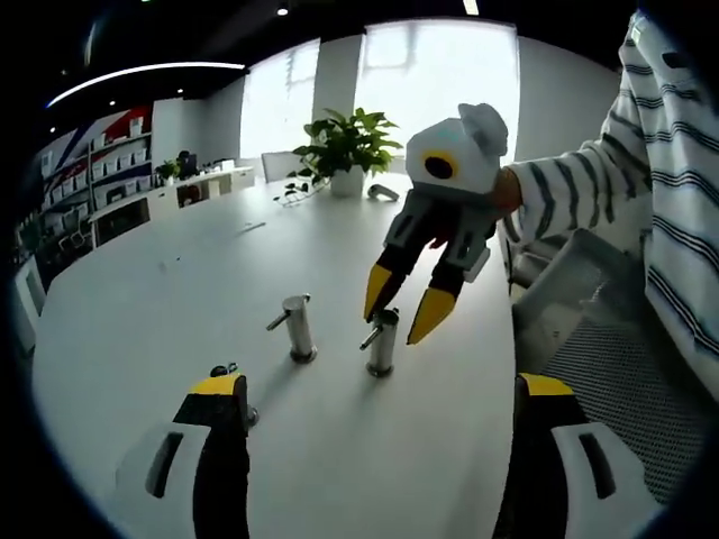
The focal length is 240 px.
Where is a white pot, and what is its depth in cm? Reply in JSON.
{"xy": [345, 184], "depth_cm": 84.8}
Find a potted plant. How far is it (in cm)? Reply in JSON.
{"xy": [345, 151], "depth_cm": 77.1}
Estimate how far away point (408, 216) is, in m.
0.21
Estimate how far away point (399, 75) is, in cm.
191.7
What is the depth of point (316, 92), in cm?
228.2
